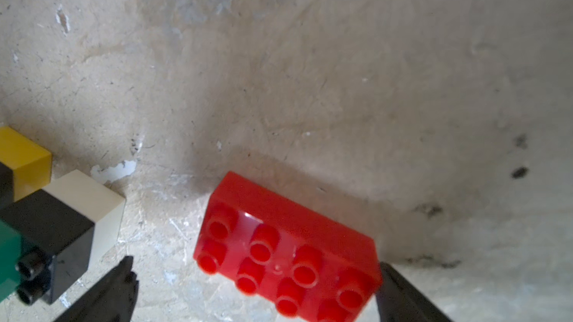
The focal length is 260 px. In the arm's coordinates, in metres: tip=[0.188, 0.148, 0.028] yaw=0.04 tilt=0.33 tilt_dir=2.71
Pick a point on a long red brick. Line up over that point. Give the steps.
Long red brick: at (285, 255)
Spot straight below the gripper: (251, 277)
Offset right in the image ≈ 0.011 m
Offset up in the image ≈ 0.011 m
Image right, in the arm's axes = (cos(yaw), sin(yaw)) = (cos(0.04), sin(0.04)) = (0.999, 0.040)
Image up, in the arm's axes = (-sin(yaw), cos(yaw)) = (-0.040, 0.999)
Move = offset right × image right + offset up × image up = 0.011 × (0.999, 0.040) + 0.011 × (-0.040, 0.999) = (0.011, 0.011) m
Target = tip + move = (0.188, 0.148) + (0.011, 0.011) = (0.199, 0.159) m
Length of the move = √(0.011² + 0.011²) = 0.016 m
Lined up before the move (within 0.02 m)? 0.016 < 0.02, so yes
